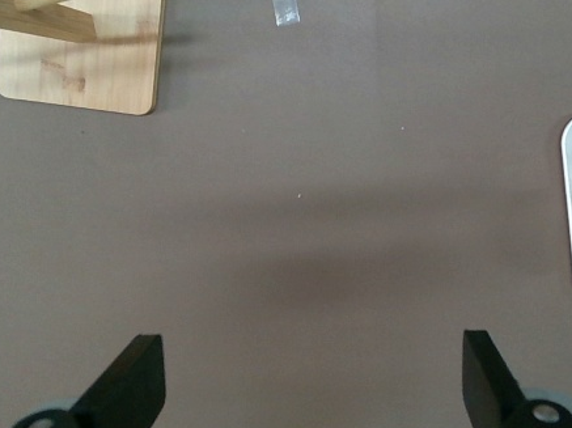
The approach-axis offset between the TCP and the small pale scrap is 37.6 centimetres.
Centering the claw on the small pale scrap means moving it 5.3 centimetres to the left and 17.2 centimetres up.
